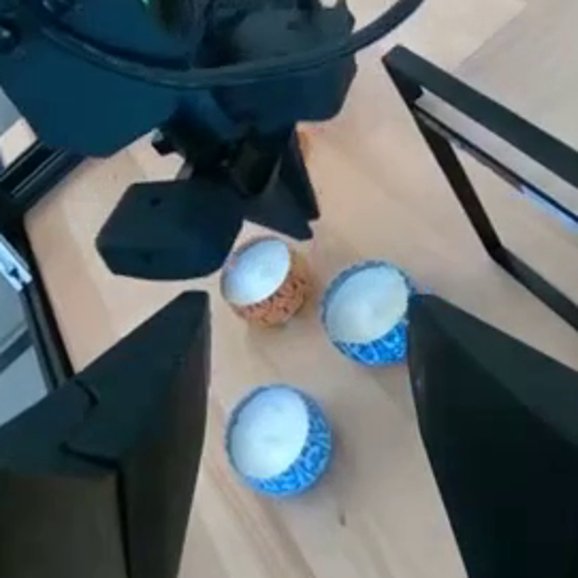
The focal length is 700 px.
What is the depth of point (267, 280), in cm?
47.4
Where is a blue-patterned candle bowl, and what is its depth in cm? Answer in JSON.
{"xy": [280, 446], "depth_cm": 39.9}
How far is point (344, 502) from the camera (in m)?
0.40
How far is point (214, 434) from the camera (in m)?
0.47
